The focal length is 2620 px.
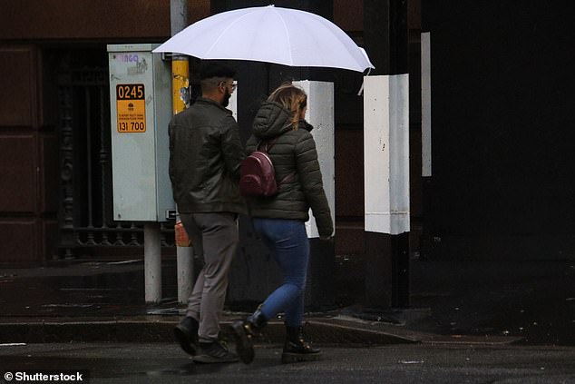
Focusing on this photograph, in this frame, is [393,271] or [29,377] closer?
[29,377]

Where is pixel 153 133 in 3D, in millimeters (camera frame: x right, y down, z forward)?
(-1002, -435, 19594)

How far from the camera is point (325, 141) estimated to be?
18.9 meters

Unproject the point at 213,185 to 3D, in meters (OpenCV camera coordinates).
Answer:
(-0.44, -0.04, 15.61)

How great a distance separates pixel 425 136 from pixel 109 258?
4615 millimetres

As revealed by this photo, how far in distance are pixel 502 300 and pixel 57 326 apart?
3.37m

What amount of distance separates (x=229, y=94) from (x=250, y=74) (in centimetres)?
298

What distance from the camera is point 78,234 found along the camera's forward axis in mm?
27484

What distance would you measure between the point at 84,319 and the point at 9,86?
828 cm

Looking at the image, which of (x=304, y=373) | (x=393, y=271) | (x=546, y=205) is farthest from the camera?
(x=546, y=205)

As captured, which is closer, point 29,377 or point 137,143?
point 29,377

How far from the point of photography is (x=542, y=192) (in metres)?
23.7

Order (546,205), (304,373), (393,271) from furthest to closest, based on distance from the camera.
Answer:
(546,205)
(393,271)
(304,373)

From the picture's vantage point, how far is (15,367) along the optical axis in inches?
620

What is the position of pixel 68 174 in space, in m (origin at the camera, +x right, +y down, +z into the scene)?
(-2.29, -0.18, 27.41)

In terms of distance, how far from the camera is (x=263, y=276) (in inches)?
749

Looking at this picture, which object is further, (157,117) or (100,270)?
(100,270)

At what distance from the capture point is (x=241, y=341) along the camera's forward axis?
1492 cm

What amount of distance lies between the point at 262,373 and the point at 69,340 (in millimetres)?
4027

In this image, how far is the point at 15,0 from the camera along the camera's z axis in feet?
87.6

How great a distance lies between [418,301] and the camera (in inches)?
768

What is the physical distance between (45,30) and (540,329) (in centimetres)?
1023

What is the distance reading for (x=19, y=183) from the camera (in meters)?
26.9
